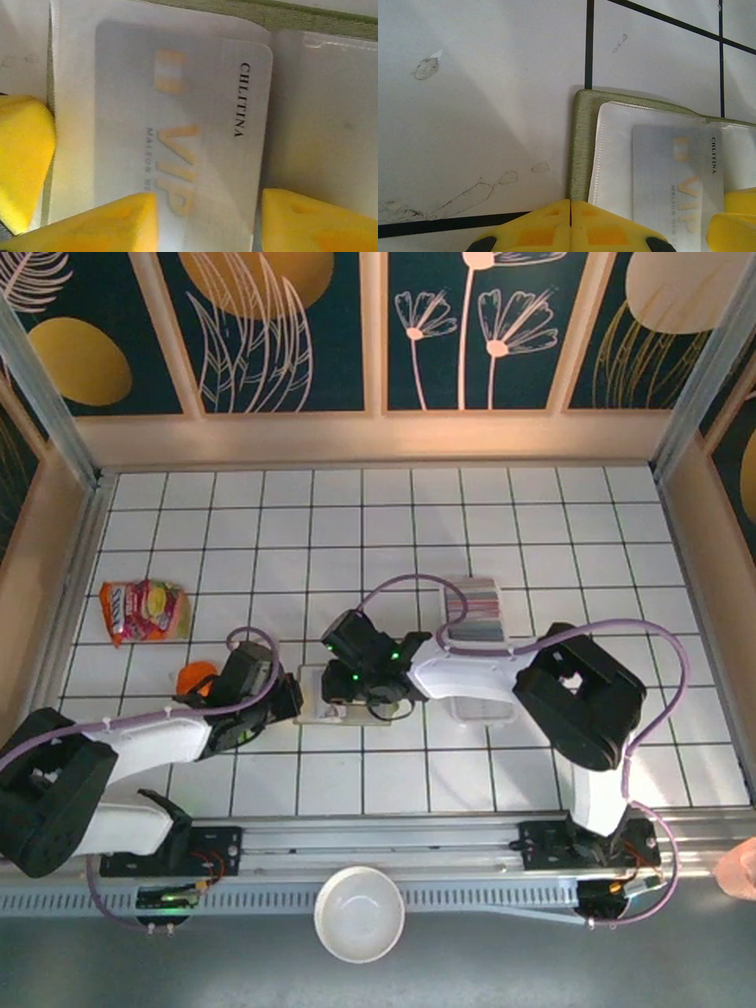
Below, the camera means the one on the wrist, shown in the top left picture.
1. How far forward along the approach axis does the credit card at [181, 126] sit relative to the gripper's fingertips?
Roughly 1.6 cm ahead of the tips.
